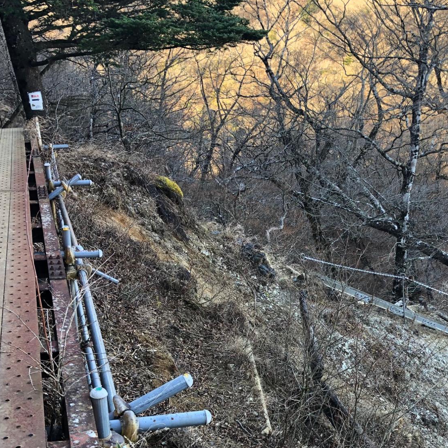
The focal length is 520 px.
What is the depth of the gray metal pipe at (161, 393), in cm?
300.3
